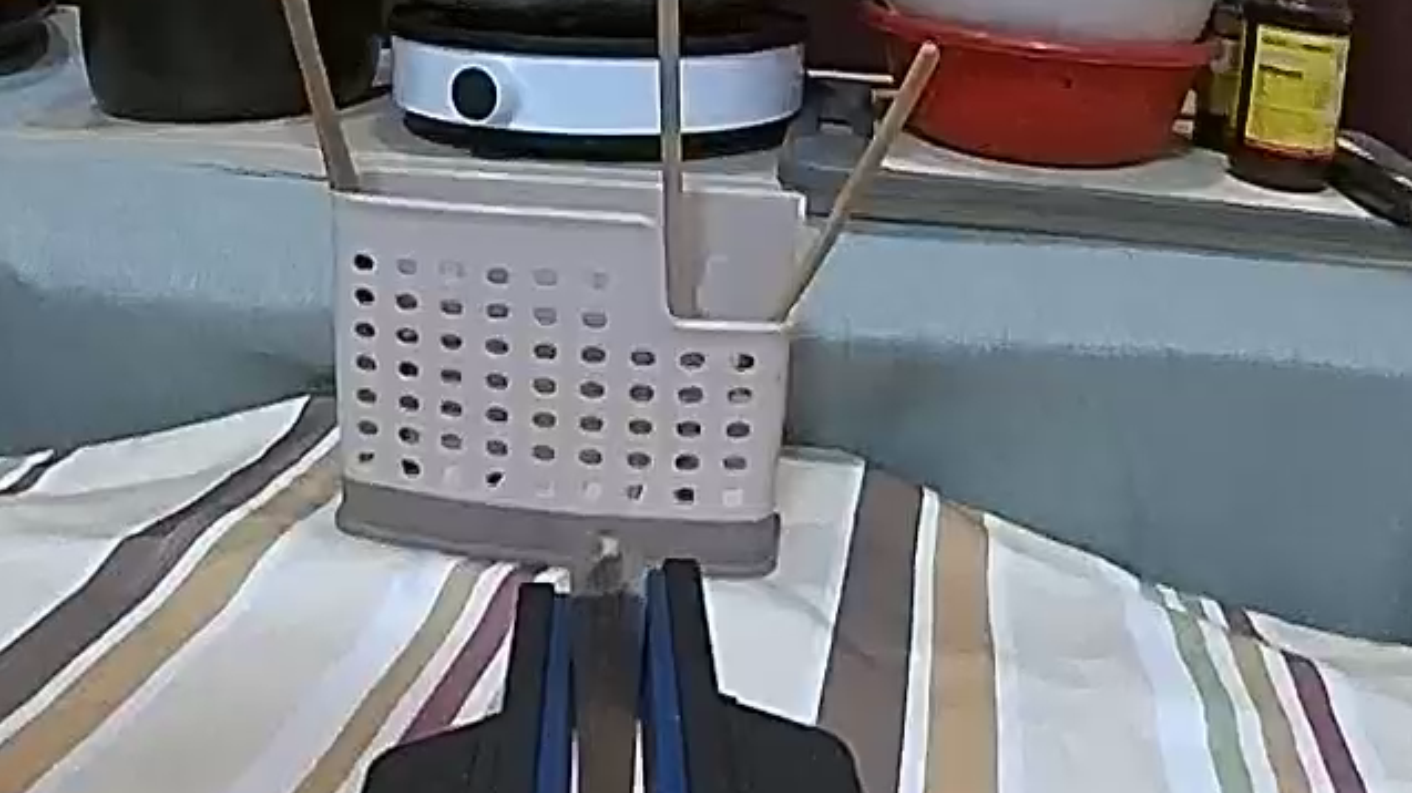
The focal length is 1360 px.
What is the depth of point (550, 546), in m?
0.542
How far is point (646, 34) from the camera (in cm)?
72.7
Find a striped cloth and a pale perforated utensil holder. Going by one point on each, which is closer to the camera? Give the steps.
Striped cloth: at (1, 716), depth ≈ 41.5 cm
Pale perforated utensil holder: at (530, 406), depth ≈ 52.9 cm
Depths: 41.5 < 52.9
Closer to the camera: striped cloth
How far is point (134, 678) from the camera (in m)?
0.446
